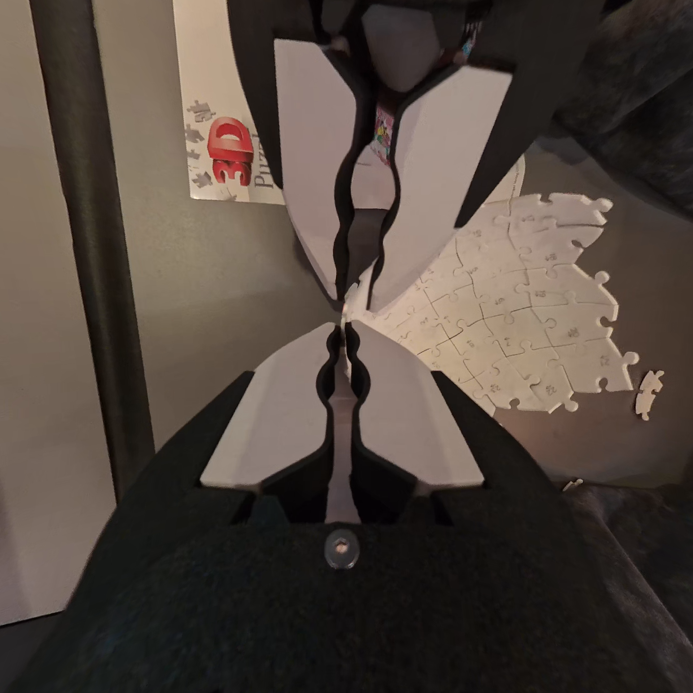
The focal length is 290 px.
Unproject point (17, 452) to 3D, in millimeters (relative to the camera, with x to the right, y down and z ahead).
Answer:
(-174, 56, 154)

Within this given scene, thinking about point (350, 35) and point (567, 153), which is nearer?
point (350, 35)

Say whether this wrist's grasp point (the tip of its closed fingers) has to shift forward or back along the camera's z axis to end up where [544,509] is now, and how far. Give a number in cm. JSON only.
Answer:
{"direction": "back", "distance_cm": 8.5}

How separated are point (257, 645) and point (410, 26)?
14.5 cm

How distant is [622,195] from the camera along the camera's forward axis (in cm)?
22.8

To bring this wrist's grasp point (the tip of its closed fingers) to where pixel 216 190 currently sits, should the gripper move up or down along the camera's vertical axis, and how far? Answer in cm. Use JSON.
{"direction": "up", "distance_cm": 7.6}

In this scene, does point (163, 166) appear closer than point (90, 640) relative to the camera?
No

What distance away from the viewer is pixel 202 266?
163mm

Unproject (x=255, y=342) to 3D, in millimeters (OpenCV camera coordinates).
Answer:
(-56, -2, 176)

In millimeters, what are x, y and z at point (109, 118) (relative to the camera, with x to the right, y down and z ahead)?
(-116, -112, 143)

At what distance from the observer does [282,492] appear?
66 mm

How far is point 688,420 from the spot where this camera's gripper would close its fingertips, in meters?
0.38

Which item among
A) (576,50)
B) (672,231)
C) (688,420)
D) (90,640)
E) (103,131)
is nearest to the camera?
(90,640)

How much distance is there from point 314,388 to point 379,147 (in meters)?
0.16

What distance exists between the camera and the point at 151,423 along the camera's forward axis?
0.17m

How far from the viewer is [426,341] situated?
7.46 inches

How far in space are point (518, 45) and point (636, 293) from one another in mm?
274

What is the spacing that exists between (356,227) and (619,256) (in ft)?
0.73

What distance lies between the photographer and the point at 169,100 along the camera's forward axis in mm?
148

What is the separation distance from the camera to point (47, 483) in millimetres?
160

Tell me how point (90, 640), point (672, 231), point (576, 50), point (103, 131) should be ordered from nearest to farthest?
point (90, 640) → point (576, 50) → point (103, 131) → point (672, 231)

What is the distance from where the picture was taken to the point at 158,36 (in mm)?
143

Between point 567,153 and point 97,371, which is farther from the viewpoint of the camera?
point 567,153

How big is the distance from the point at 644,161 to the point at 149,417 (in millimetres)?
369

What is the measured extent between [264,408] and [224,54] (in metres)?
0.19

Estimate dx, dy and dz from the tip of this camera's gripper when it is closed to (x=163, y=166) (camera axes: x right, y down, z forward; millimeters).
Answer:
(-94, -84, 8)

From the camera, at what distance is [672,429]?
28.6 centimetres
